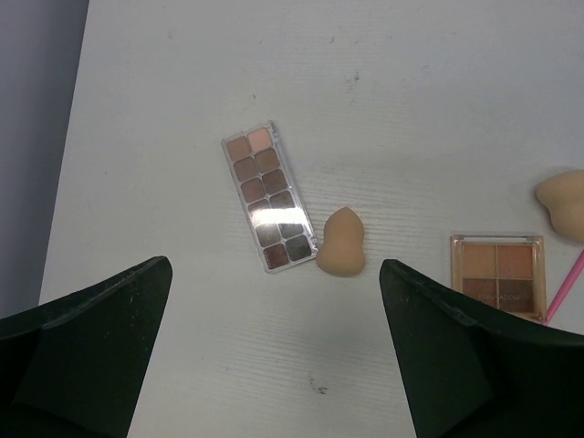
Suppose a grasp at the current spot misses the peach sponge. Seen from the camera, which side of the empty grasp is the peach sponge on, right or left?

right

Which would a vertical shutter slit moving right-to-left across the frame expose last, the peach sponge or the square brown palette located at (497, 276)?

the peach sponge

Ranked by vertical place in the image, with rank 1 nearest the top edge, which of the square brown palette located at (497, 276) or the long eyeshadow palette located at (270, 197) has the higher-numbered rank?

the square brown palette

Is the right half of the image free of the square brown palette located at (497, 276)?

no

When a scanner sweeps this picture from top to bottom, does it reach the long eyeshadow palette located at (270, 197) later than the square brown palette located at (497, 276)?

no

